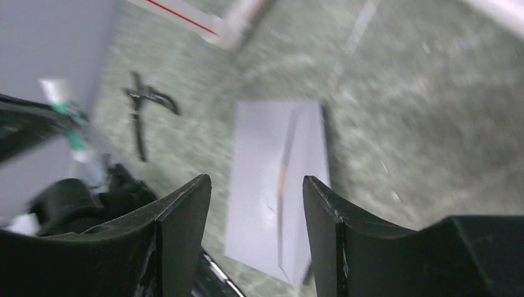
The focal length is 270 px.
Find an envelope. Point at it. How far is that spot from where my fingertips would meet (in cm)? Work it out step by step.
Where the fingertips would meet: pixel (256, 181), depth ≈ 14.9 cm
Envelope: pixel (280, 153), depth ≈ 33.4 cm
Ahead = object depth - fingertip depth = 33.4 - 14.9 = 18.5 cm
Right of the fingertips ≈ 2.3 cm
Down from the fingertips ≈ -1.1 cm
Straight-line distance = √(ahead² + right² + down²) = √(18.5² + 2.3² + (-1.1)²) = 18.7 cm
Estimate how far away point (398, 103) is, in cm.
26.4
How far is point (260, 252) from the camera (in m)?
0.347
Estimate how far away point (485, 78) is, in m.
0.227
